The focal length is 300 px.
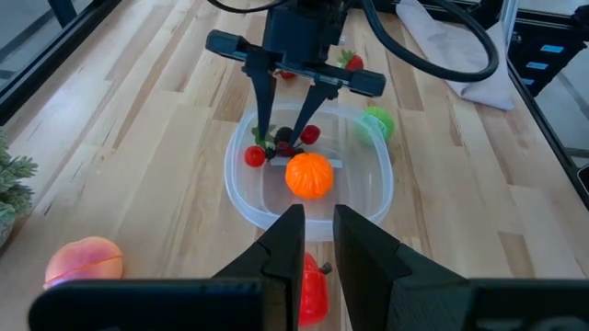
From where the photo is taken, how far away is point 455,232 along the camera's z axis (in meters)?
0.33

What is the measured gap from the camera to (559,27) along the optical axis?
0.63 m

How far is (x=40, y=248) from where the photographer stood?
272 millimetres

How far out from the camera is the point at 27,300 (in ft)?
0.81

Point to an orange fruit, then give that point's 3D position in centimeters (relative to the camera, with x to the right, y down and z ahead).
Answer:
(308, 175), at (1.2, 0.7, 31.2)

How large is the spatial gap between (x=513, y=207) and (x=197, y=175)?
1.236 ft

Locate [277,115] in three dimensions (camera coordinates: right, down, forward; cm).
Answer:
(-2.6, -7.2, 40.2)

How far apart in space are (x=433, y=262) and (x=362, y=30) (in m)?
0.58

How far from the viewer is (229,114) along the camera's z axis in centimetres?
39.8

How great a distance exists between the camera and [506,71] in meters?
0.52

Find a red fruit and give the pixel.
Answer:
(313, 285)

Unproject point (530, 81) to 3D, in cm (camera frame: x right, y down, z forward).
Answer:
(57.9, -21.7, 73.0)

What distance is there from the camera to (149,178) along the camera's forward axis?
328mm

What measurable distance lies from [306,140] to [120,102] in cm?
25.4

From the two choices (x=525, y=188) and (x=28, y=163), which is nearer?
(x=28, y=163)

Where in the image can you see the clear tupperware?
(245,199)

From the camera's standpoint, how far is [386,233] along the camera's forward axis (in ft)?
0.26

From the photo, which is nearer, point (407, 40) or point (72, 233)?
point (72, 233)

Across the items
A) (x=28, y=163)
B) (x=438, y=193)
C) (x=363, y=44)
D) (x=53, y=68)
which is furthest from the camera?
(x=363, y=44)

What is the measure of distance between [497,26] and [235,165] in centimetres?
57.8
